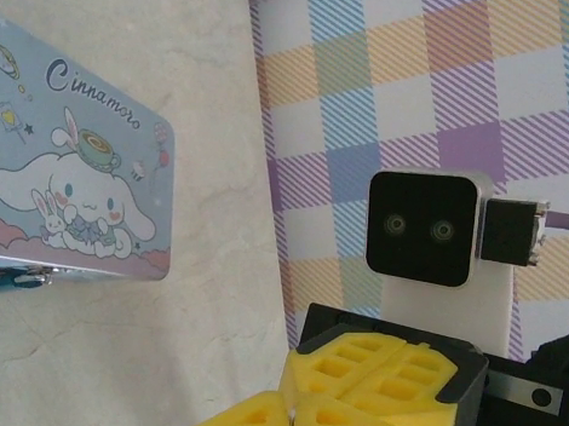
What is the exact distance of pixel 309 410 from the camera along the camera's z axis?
8.0cm

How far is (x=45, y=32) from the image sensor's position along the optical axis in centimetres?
38.0

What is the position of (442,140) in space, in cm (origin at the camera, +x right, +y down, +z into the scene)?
(23.9, -10.8, 72.3)

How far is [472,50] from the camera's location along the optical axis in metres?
0.705

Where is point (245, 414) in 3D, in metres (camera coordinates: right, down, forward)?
(-0.007, 0.034, 0.079)

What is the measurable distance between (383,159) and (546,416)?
0.626 m

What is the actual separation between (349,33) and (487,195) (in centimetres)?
66.7

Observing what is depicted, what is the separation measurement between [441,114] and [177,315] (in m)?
0.491

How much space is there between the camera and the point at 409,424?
10.8 centimetres

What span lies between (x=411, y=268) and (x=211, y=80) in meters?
0.497

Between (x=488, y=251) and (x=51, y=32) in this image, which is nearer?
(x=488, y=251)

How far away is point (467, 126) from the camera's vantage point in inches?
27.93

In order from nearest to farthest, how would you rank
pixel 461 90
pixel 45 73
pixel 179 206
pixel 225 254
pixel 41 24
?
pixel 45 73 → pixel 41 24 → pixel 179 206 → pixel 225 254 → pixel 461 90

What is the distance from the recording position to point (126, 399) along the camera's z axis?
40.7cm

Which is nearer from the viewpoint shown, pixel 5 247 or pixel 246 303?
pixel 5 247

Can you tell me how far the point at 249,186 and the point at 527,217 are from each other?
21.39 inches

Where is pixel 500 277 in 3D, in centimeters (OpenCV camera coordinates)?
(7.8, 2.3, 16.8)

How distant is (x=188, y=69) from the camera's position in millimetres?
569

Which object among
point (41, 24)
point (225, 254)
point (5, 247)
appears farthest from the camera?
point (225, 254)

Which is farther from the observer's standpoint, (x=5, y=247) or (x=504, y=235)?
(x=5, y=247)

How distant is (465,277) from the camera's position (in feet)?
0.557

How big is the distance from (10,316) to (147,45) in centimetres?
30.7

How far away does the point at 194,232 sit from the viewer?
1.762 ft
